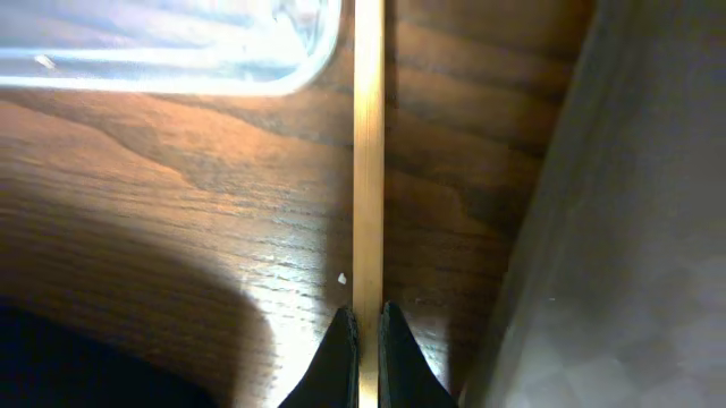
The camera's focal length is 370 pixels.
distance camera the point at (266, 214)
around 10.7cm
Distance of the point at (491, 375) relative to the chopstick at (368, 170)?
around 6.5cm
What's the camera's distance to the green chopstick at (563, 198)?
not in frame
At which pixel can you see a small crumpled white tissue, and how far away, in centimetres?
small crumpled white tissue not found
